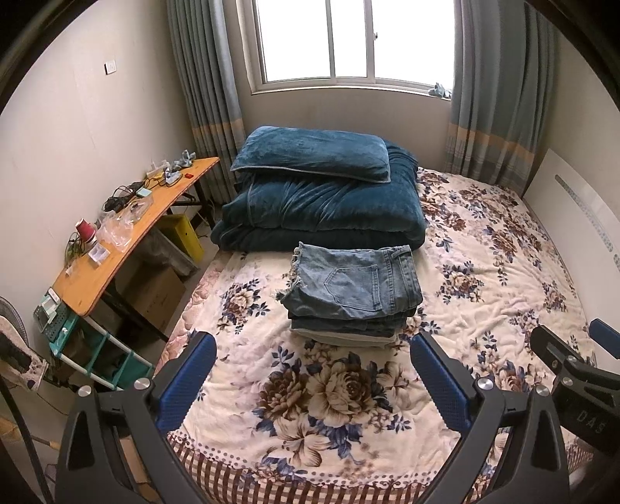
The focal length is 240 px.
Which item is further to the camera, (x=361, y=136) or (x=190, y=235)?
(x=190, y=235)

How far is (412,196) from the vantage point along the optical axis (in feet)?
2.922

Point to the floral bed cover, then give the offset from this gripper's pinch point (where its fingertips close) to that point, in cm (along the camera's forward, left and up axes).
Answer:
(503, 271), offset (66.4, -84.5, -0.5)

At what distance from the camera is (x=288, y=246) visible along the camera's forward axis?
94.1 centimetres

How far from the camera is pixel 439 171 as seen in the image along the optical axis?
155.7 centimetres

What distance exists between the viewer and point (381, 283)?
0.551 metres

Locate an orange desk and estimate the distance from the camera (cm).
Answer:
(128, 236), 80.6 cm

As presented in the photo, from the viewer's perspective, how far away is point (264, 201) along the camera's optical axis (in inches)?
35.28

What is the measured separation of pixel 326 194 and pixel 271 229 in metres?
0.259

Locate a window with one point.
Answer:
(352,39)

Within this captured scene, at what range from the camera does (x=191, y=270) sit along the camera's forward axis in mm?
1533

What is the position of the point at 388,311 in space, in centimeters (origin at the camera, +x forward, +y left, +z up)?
(50.9, -17.3, -11.1)

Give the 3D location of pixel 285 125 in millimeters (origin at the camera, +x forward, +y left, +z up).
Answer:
(1579, 204, 1044)

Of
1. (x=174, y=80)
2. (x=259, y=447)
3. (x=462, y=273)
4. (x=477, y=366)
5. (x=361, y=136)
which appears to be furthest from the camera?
(x=174, y=80)

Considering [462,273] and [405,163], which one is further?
[405,163]

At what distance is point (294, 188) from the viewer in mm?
921

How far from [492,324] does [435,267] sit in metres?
0.324

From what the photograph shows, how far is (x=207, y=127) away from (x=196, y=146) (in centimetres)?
23.5

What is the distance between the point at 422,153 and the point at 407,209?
1039 millimetres

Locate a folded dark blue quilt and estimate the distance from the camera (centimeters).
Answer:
(321, 209), 86.8 centimeters

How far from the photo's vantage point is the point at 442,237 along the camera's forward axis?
37.36 inches

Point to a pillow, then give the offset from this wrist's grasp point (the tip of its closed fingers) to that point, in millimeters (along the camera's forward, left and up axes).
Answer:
[314, 156], offset (802, -8, 481)
